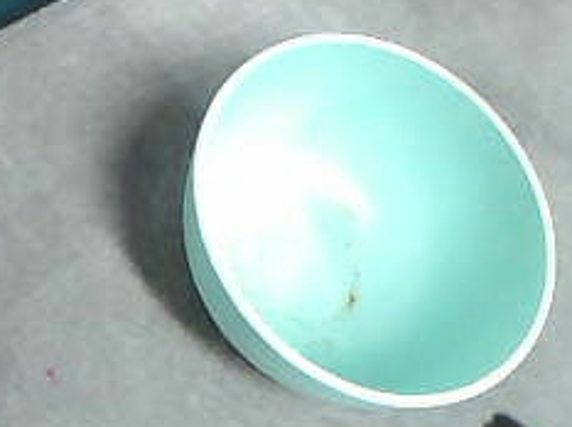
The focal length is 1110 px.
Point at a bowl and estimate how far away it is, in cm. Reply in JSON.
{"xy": [374, 222], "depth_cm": 40.1}
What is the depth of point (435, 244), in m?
0.385
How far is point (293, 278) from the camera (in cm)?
38.0
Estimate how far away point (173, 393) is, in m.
0.346
